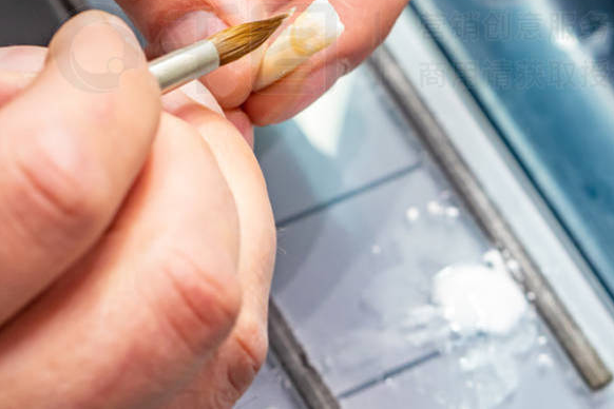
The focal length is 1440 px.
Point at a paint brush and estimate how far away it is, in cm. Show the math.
Pixel: (212, 53)
Opposite edges: (154, 78), (287, 16)
Apparent size = sqrt((287 - 154)**2 + (78 - 16)**2) = 147 px
Actual size ~ 2.5 cm
Depth = focal length * actual size / apparent size = 1440 * 2.5 / 147 = 24.5 cm
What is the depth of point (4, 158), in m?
0.21
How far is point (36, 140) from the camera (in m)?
0.21
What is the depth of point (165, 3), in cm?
27.4
